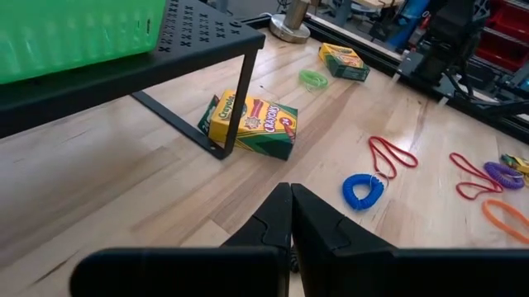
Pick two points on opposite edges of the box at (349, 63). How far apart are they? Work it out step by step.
Physical span ≈ 9.7 cm
Edge pixels: (321, 58), (369, 68)
Span in the image = √((369 − 321)² + (68 − 58)²) = 49 px
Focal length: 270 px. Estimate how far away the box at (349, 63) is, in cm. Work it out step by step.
Depth = focal length × physical span / span in the image = 270 × 9.7 / 49 = 53.4 cm
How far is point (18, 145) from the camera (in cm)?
23.8
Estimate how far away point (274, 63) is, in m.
0.494
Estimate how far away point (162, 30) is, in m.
0.169
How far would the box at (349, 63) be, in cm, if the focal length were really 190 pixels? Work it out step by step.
Depth = focal length × physical span / span in the image = 190 × 9.7 / 49 = 37.6 cm
